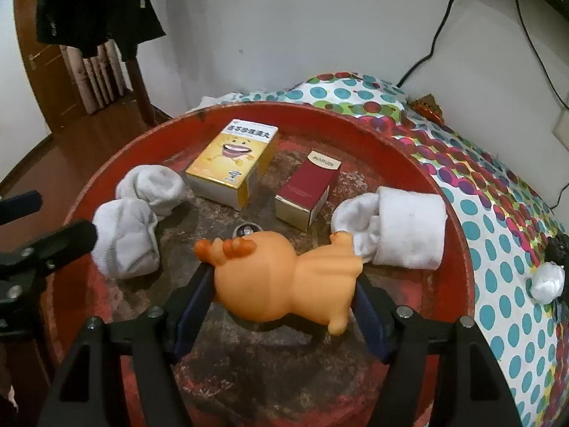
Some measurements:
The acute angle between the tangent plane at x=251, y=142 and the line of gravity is 89 deg.
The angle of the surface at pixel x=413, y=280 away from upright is 90 deg.
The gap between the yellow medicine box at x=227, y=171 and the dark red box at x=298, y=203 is 0.026 m.
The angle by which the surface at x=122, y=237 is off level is 39 deg.
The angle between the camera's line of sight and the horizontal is 54 deg.
